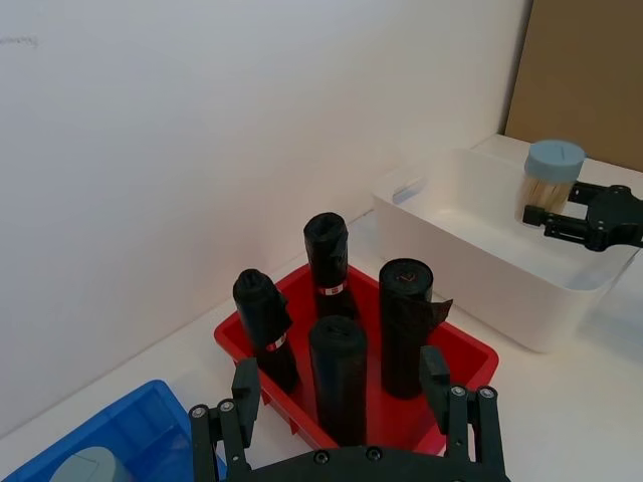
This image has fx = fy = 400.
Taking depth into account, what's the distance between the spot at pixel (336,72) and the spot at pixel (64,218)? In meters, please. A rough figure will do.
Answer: 0.36 m
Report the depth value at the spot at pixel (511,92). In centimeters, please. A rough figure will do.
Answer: 90 cm
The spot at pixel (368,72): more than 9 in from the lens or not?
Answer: Yes
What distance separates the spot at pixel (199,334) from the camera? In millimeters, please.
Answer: 518 mm
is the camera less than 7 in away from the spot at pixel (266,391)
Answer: No
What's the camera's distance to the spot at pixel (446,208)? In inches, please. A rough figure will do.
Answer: 26 in
